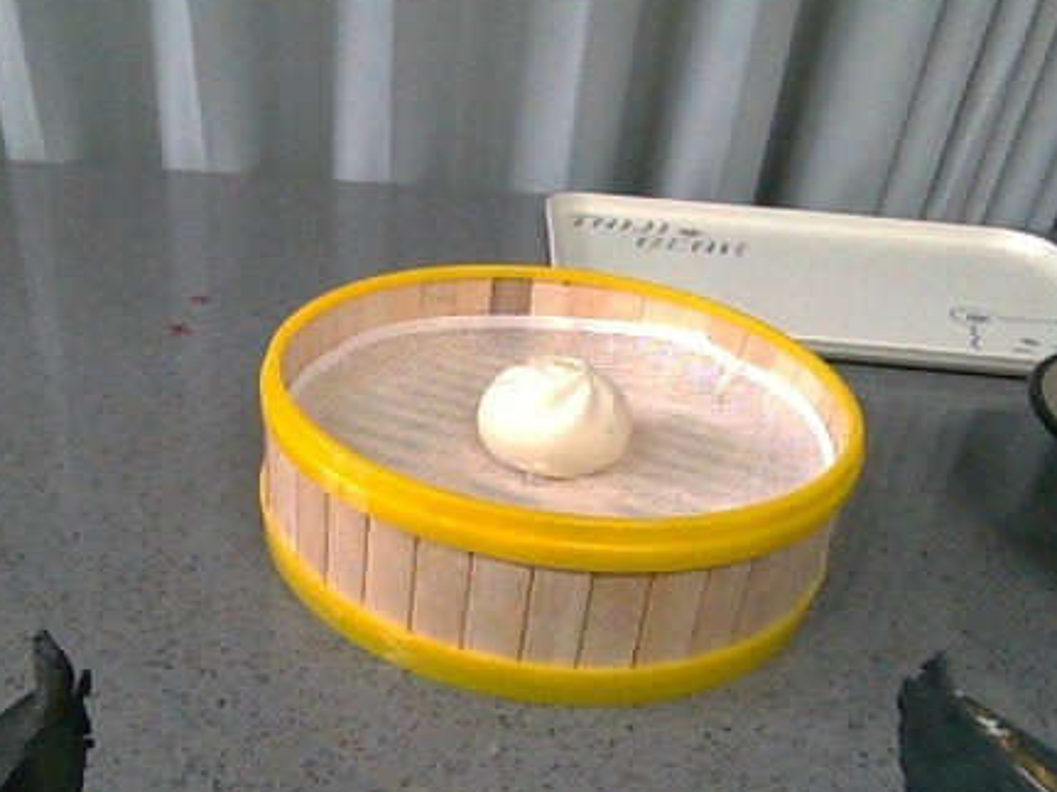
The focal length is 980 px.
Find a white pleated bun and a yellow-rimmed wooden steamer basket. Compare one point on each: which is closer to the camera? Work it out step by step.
White pleated bun: at (555, 418), depth: about 35.1 cm
Yellow-rimmed wooden steamer basket: at (557, 604), depth: about 28.0 cm
Compare the depths: 28.0 < 35.1
Closer to the camera: yellow-rimmed wooden steamer basket
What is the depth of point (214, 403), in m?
0.460
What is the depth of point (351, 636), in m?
0.318
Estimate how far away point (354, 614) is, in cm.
31.3
